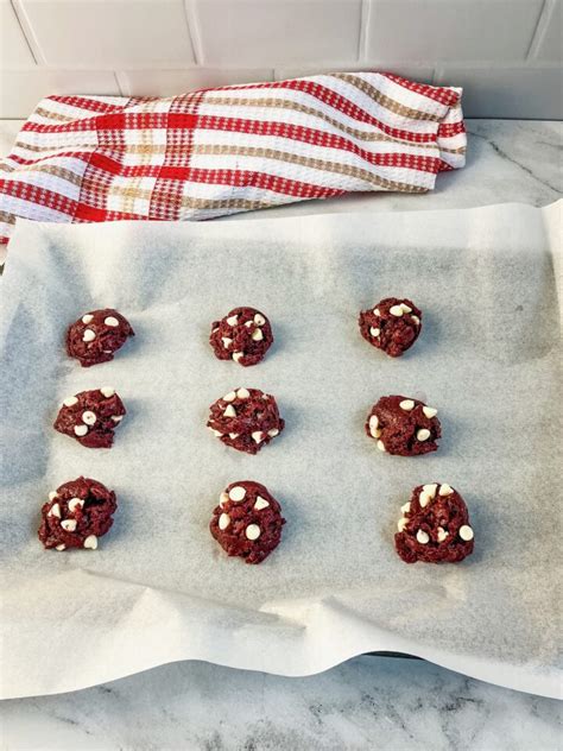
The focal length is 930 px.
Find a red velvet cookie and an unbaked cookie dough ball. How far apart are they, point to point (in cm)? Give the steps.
Red velvet cookie: pixel (434, 527), depth ~ 51.6 cm
Unbaked cookie dough ball: pixel (247, 522), depth ~ 51.8 cm
Difference across the image ~ 10.4 cm
Depth difference = 51.8 - 51.6 = 0.2 cm
Straight-line distance = sqrt(difference across the image**2 + depth difference**2) = sqrt(10.4**2 + 0.2**2) = 10.4 cm
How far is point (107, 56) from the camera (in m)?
0.673
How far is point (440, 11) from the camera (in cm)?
62.6
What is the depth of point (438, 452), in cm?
56.6
